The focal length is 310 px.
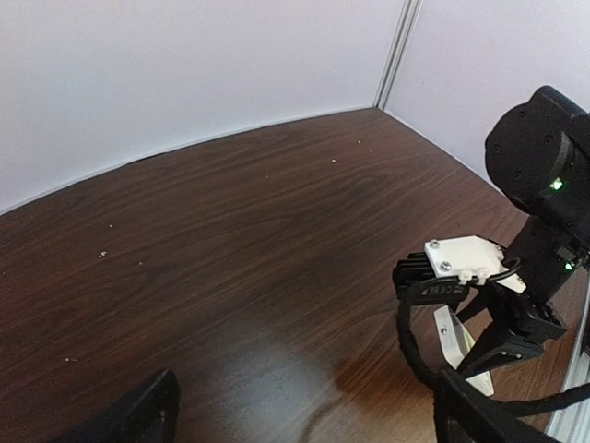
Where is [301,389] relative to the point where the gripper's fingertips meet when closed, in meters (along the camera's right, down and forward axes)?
(-0.002, 0.100, 0.181)

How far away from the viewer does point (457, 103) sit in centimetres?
68.5

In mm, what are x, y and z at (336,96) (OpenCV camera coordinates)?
(86, -337, 728)

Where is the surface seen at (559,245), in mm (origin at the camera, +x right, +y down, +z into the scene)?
(176, 10, 164)

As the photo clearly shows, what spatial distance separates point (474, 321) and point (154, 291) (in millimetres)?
401

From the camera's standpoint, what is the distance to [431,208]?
1.696 ft

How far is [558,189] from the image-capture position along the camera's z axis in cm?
12.8

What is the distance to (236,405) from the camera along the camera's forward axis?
0.825ft

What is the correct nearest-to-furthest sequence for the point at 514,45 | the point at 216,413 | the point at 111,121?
the point at 216,413
the point at 111,121
the point at 514,45

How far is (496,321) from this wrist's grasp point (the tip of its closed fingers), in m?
0.17

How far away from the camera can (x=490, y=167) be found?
6.09 inches

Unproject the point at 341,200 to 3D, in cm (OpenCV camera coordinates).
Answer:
(6.0, -4.7, 48.1)

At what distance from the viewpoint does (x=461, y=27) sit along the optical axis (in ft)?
1.92

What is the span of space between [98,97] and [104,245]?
233mm

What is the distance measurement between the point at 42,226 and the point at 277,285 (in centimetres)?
35.3

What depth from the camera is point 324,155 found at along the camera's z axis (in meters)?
0.57

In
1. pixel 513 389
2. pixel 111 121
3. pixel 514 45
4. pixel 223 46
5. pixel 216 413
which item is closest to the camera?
pixel 216 413

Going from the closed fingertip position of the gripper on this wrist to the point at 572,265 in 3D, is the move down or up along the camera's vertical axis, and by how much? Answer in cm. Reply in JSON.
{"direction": "up", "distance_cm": 2.8}

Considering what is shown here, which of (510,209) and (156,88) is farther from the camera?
(510,209)

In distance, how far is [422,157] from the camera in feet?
2.12

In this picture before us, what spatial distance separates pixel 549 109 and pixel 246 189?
40.3cm

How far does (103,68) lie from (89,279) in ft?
1.01

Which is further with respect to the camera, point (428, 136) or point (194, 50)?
point (428, 136)

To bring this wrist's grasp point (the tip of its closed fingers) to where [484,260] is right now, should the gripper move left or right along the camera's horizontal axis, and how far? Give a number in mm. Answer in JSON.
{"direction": "right", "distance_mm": 124}

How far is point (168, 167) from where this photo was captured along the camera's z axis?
469mm

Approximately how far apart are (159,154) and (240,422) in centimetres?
44.0

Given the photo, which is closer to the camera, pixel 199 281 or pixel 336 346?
pixel 336 346
